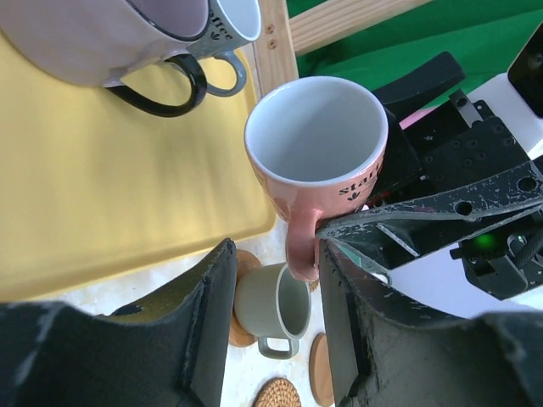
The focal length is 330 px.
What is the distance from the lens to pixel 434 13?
0.40 metres

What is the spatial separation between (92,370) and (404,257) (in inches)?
7.62

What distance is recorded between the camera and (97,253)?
20.3cm

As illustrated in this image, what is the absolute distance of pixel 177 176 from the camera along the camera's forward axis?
275 mm

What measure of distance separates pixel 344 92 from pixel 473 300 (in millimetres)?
868

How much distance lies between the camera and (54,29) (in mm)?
162

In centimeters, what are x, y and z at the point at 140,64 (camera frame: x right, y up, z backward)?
(-7.8, 8.0, -18.8)

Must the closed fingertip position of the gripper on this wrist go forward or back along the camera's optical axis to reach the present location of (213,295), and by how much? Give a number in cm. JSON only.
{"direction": "back", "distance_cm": 4.5}

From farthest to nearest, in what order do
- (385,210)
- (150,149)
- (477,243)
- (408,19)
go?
(408,19)
(477,243)
(150,149)
(385,210)

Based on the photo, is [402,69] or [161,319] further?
[402,69]

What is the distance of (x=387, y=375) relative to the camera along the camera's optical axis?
0.06 metres

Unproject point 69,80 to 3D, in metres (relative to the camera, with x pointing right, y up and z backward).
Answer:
(-0.126, 0.075, -0.199)

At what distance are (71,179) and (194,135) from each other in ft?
0.42

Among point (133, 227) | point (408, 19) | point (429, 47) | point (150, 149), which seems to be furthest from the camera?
point (408, 19)

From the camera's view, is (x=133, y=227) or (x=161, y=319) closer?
(x=161, y=319)

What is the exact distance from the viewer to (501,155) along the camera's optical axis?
0.628ft

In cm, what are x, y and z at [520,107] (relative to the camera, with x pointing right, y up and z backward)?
(15.2, 6.0, -20.3)

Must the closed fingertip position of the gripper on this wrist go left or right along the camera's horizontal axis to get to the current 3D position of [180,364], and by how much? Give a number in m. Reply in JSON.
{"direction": "left", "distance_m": 0.022}

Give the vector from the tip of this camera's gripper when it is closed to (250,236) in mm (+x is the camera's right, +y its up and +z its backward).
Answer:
(-27, -14, -197)

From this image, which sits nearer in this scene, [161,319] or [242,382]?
[161,319]

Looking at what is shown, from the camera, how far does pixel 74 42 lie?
16.7 centimetres

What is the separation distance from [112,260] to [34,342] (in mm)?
195

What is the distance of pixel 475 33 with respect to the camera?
1.231 ft

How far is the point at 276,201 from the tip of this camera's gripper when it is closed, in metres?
0.03

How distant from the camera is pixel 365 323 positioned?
7.3 centimetres

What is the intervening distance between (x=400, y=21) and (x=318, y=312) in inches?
15.95

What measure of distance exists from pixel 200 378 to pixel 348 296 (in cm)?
4.5
